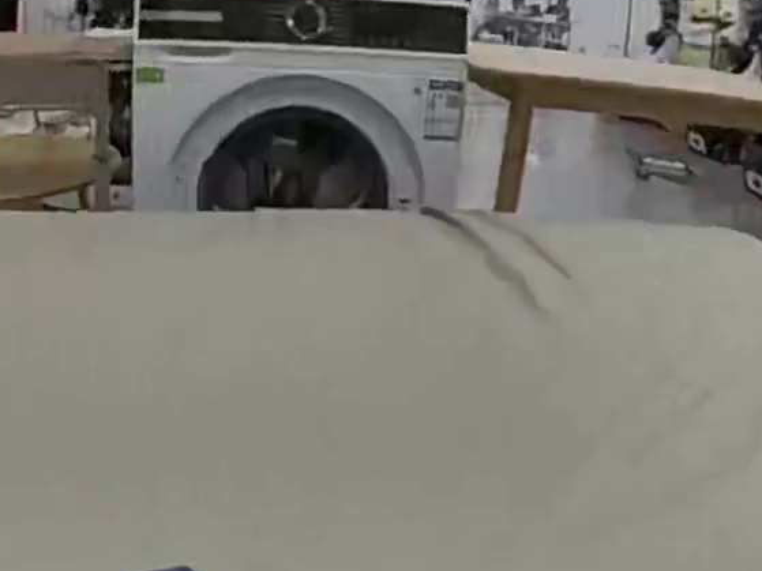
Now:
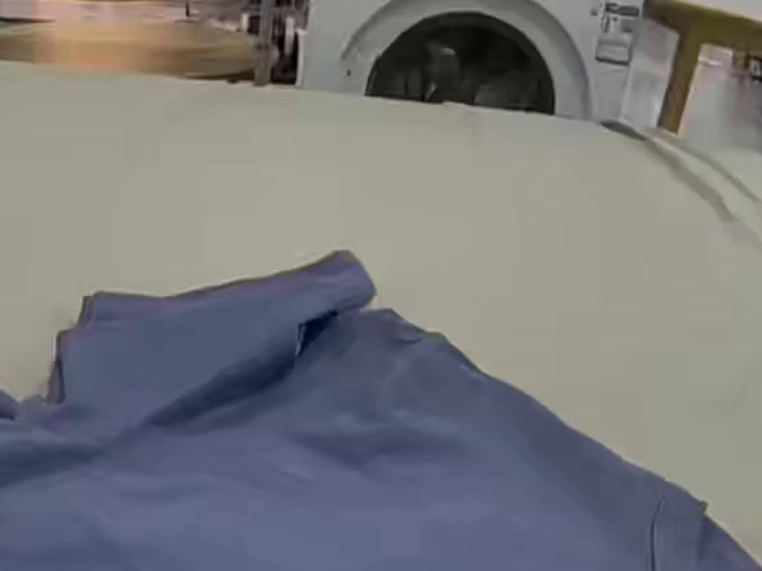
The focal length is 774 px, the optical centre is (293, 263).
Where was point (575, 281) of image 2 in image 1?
[353, 408]
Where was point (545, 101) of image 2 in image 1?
[379, 186]
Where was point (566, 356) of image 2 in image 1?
[325, 501]
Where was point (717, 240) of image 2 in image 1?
[523, 333]
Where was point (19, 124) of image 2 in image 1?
out of view
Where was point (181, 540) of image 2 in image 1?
out of view
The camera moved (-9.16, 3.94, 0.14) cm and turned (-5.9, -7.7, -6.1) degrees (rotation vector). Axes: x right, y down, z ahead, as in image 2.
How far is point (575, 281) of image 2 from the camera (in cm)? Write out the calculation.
Same point in image 1: (353, 408)
Lens distortion: too large to triangulate
Depth by eye ≈ 50.4 cm
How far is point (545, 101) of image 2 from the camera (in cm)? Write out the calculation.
Same point in image 1: (379, 186)
Lens distortion: too large to triangulate
Depth by eye ≈ 134.6 cm
